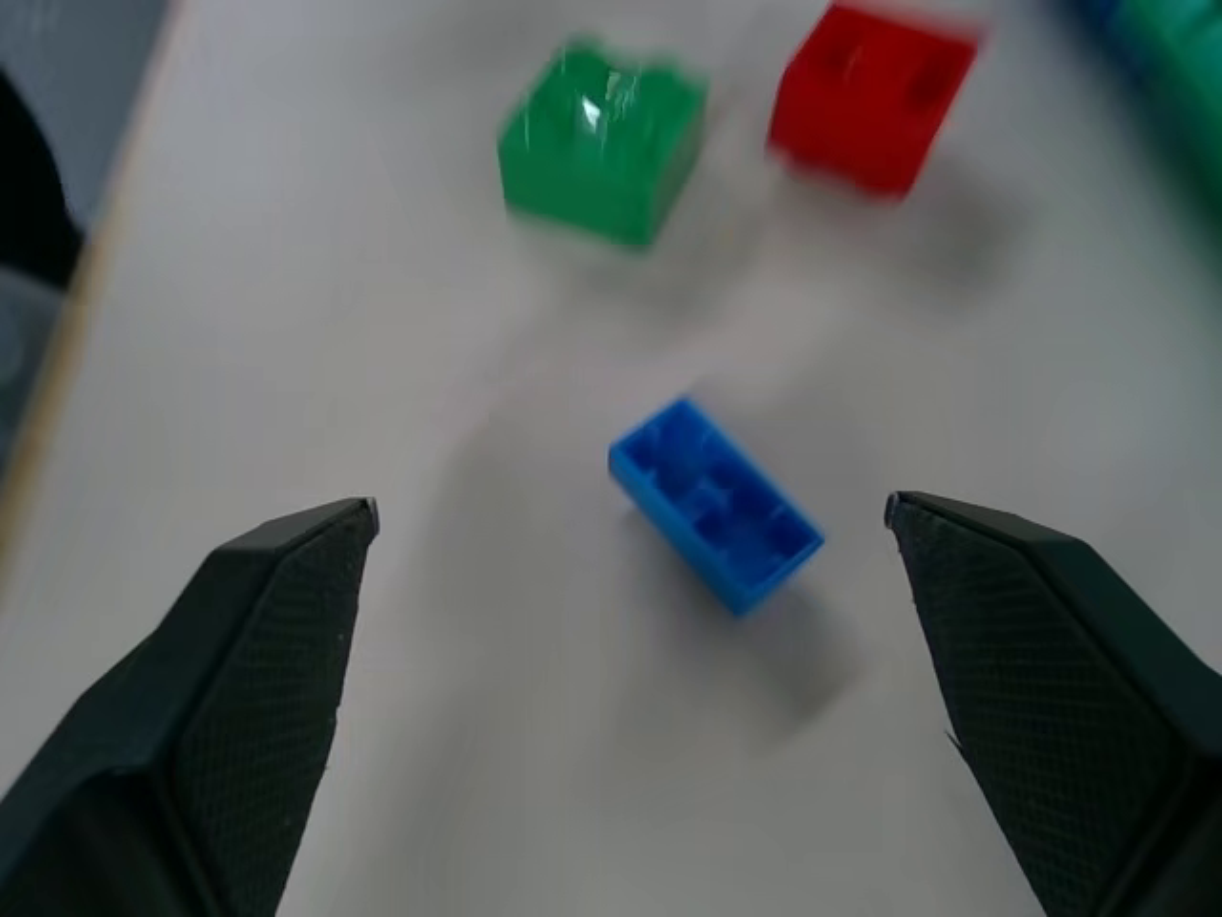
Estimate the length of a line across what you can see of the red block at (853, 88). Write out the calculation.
Real size ≈ 3.2 cm
Edges: (789, 65), (944, 120)
Size in pixels = √((944 - 789)² + (120 - 65)²) = 164 px
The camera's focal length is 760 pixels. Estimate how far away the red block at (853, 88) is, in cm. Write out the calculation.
Depth = focal length · real size / size in pixels = 760 · 3.2 / 164 = 14.8 cm
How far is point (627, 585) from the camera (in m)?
0.128
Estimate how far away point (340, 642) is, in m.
0.088
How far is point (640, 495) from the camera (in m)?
0.118
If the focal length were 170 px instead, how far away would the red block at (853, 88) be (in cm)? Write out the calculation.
Depth = focal length · real size / size in pixels = 170 · 3.2 / 164 = 3.3 cm
